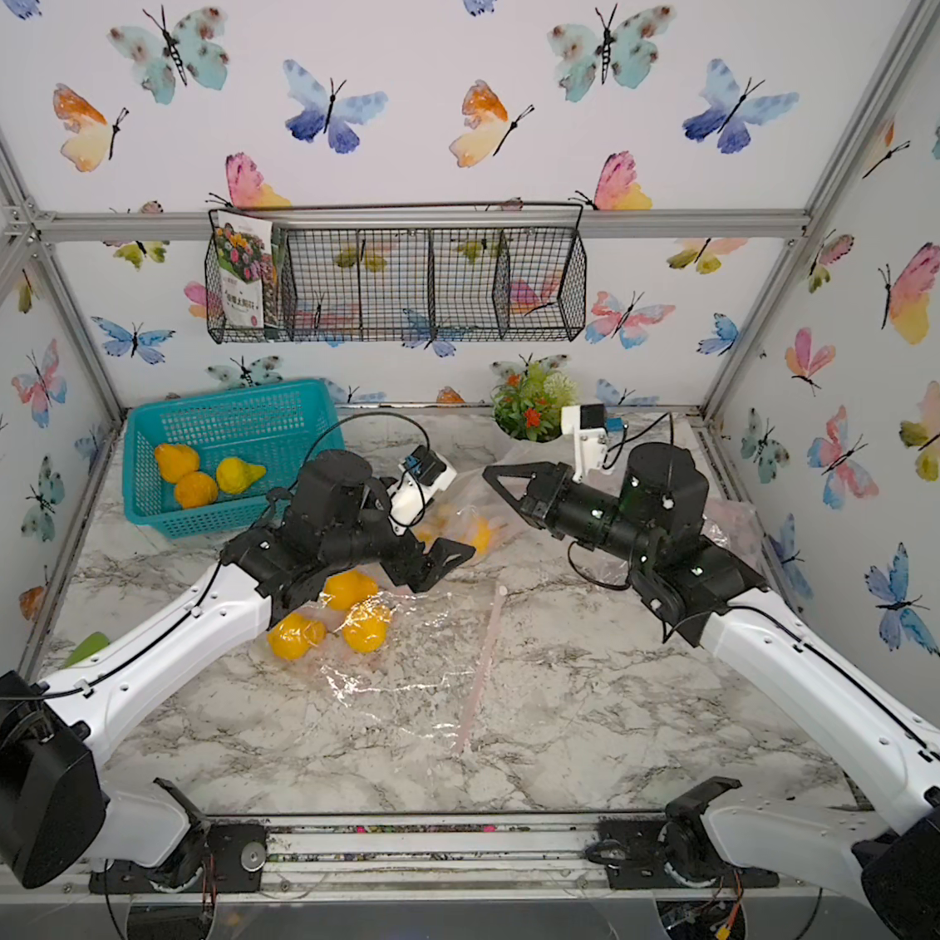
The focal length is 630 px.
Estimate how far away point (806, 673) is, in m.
0.476
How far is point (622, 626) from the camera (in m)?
0.949
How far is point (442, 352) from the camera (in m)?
1.200
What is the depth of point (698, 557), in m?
0.593
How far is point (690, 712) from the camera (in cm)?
86.6
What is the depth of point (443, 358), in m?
1.201
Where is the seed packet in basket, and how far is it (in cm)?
(243, 258), 90.7 cm
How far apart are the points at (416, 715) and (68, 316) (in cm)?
85.6
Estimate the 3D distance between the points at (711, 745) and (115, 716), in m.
0.773
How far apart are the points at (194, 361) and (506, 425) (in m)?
0.595
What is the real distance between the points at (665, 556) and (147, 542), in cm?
80.7
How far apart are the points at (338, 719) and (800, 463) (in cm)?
82.5
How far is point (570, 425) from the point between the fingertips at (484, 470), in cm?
10.8
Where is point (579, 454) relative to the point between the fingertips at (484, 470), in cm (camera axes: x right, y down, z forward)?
9.2, -1.8, -5.7
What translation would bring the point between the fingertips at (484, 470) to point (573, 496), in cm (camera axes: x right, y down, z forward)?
7.8, 2.6, -7.7
